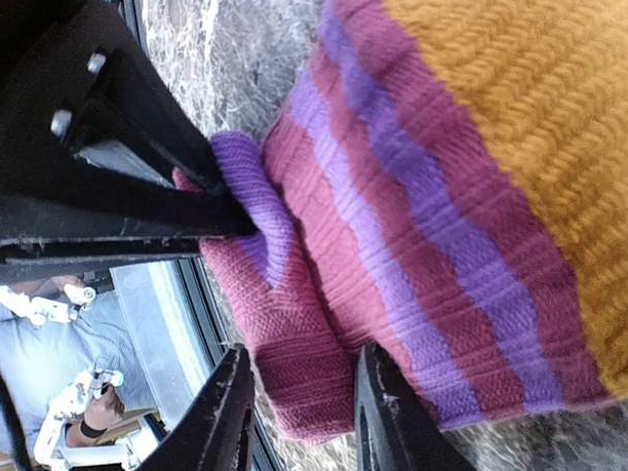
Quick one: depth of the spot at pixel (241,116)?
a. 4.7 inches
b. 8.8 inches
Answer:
a.
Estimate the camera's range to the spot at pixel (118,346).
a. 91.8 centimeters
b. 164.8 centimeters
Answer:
a.
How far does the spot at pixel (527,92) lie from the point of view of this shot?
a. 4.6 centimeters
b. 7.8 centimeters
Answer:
a.
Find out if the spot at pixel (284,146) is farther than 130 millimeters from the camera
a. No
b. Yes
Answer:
a.
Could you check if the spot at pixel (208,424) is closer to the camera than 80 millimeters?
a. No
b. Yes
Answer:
b.
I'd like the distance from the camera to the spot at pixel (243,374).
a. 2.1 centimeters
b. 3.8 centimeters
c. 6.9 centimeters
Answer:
c.
